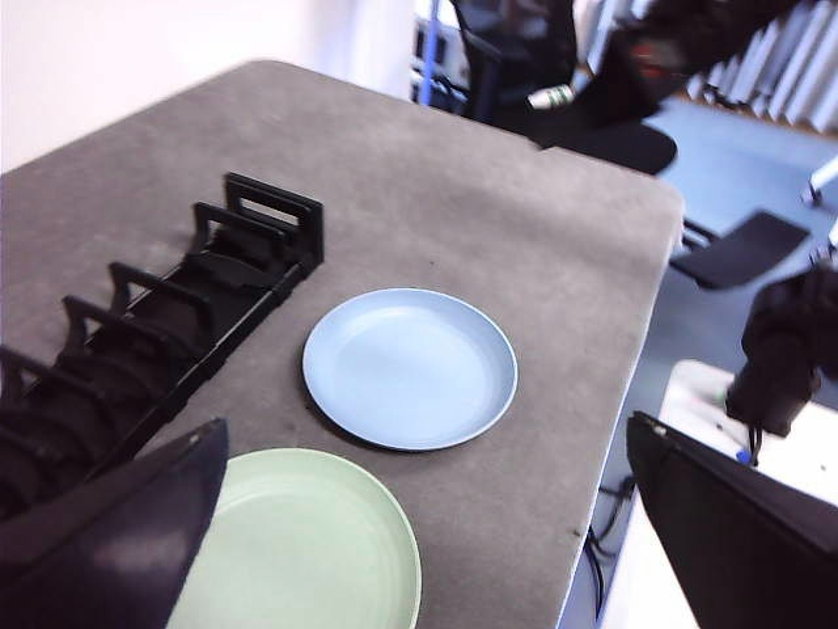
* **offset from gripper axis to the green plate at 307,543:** 89 mm left and 238 mm down
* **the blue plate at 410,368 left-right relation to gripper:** left
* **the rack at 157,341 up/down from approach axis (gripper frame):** 114 mm down
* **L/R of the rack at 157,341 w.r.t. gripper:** left
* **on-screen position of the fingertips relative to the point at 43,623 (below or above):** above
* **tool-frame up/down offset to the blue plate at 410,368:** 178 mm down
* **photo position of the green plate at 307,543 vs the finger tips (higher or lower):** lower
